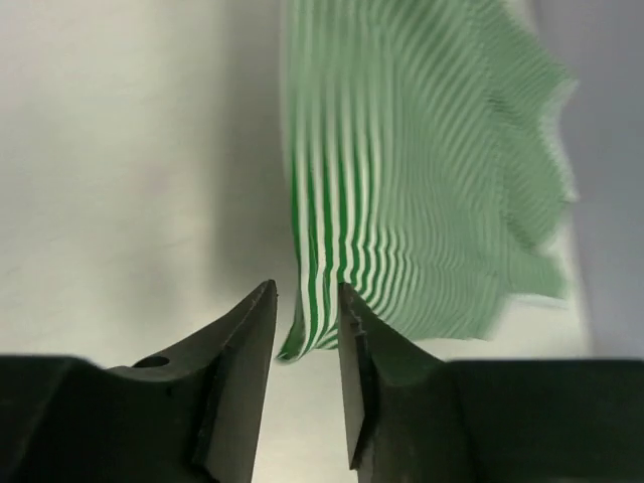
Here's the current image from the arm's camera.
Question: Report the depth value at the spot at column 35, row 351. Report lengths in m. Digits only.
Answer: 0.306

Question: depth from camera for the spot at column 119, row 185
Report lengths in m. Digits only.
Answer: 0.332

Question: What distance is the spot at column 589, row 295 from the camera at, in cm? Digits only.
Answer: 56.4

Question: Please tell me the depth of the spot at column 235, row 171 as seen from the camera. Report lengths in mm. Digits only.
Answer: 372

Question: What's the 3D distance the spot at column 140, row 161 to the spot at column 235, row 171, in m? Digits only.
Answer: 0.083

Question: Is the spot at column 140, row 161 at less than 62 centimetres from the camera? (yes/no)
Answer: Yes.

